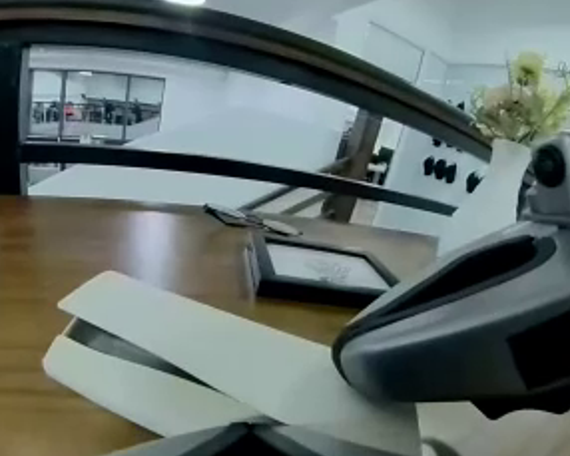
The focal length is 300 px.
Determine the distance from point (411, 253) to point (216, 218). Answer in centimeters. roughly 31.7cm
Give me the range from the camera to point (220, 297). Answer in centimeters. roughly 21.9cm
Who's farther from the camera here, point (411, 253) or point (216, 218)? point (411, 253)
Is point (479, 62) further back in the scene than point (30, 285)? yes
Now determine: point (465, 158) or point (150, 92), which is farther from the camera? point (150, 92)
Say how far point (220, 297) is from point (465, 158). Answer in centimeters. roughly 376.0cm
